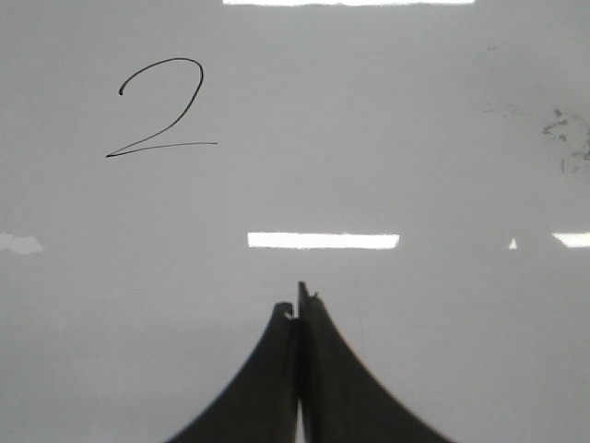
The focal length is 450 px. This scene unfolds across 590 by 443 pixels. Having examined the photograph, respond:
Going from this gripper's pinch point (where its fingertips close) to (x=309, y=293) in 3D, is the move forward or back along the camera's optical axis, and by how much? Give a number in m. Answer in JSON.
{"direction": "forward", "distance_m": 0.248}

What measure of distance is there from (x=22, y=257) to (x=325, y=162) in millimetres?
258

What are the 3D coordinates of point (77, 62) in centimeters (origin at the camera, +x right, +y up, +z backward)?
(-18.5, 12.8, -39.6)

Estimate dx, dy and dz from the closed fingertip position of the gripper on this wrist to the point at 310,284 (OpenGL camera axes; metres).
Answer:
(0.012, -0.028, -0.250)

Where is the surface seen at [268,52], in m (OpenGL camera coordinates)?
(-0.021, 0.138, -0.398)

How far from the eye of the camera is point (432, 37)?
401 mm

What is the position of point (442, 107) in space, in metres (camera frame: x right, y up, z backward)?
(0.129, 0.088, -0.390)

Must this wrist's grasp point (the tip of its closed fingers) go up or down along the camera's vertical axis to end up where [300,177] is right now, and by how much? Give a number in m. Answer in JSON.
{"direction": "up", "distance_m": 0.060}

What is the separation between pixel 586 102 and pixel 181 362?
40.2 centimetres

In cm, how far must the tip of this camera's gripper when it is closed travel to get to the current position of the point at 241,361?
26.0

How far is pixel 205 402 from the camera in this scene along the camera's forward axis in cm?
35.3

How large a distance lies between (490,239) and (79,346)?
34.0 cm

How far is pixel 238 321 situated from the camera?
1.187 ft

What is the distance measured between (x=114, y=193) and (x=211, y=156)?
3.34 inches

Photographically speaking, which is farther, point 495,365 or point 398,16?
point 398,16

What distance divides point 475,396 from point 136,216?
0.304 metres

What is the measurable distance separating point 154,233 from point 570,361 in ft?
1.136

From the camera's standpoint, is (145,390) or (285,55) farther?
(285,55)

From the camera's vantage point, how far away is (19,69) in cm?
39.5

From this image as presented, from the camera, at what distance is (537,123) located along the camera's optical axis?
0.389 metres

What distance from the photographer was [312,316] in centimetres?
10.3

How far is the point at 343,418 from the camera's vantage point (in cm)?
6.6

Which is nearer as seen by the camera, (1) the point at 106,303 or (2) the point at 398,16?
(1) the point at 106,303

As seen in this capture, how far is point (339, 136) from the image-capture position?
38.5 centimetres

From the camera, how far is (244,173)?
38.0 centimetres
